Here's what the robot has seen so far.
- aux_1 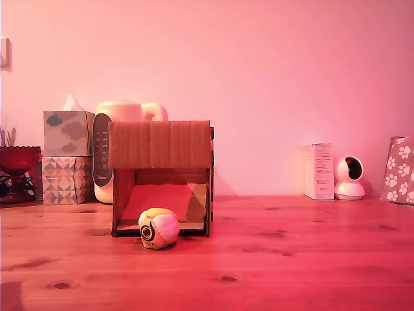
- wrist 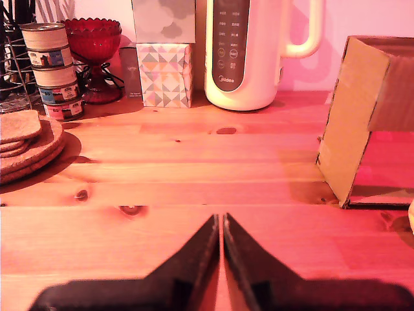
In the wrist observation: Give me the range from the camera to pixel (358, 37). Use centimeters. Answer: 33.5 cm
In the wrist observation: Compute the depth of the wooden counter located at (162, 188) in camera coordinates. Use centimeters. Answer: 36.7 cm
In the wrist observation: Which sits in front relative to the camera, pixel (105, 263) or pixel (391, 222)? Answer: pixel (105, 263)
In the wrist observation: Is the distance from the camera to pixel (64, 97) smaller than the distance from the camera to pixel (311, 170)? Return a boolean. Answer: false
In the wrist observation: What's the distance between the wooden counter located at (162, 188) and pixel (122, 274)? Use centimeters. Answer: 12.3 cm
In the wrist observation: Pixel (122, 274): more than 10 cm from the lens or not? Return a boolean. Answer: true
